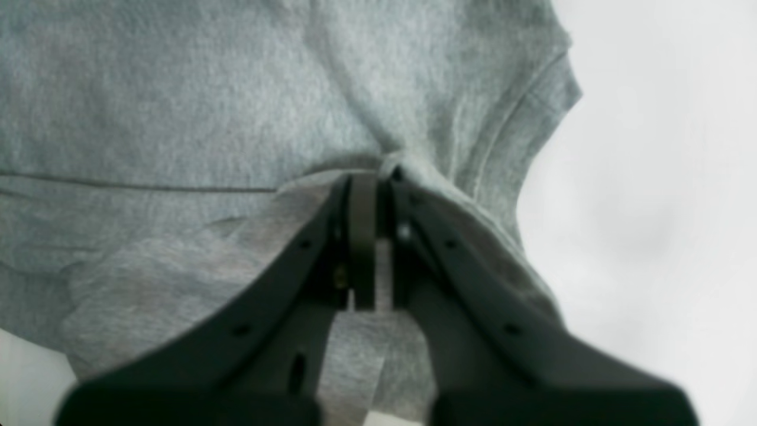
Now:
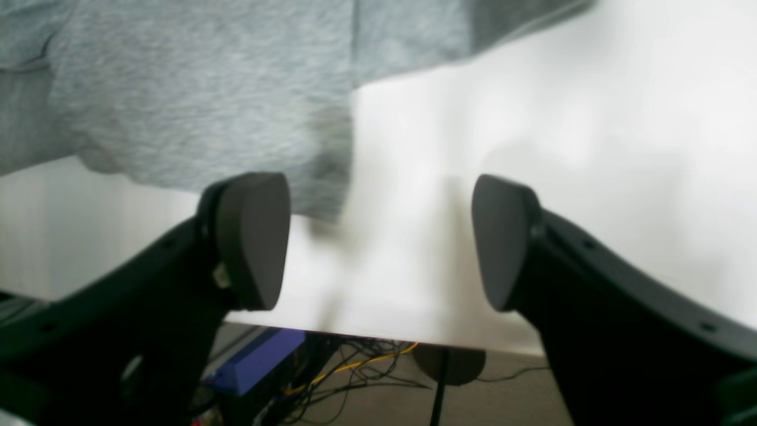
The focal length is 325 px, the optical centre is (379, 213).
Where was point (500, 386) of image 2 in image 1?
out of view
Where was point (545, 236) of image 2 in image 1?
on the gripper
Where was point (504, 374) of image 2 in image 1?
out of view
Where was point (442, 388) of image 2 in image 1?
out of view
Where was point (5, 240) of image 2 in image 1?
out of view
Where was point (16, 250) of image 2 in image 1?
out of view
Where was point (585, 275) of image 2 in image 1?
on the gripper
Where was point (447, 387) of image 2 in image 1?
out of view
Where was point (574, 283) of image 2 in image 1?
on the gripper
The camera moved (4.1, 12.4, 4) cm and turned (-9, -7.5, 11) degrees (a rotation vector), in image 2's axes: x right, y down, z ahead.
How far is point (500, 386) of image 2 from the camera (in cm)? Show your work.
Match in image 1: out of view, so can't triangulate
Estimated depth ~ 91.9 cm
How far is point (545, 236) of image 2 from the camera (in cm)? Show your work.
Match in image 1: it moves with the camera, so can't triangulate
Estimated depth ~ 7.1 cm
